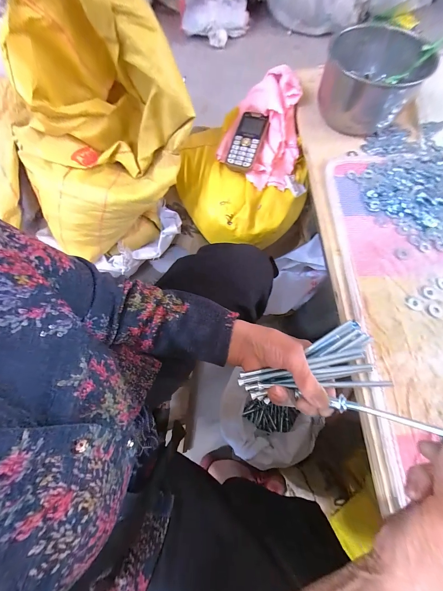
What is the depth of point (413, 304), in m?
0.326
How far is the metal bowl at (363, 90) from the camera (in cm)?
44.2
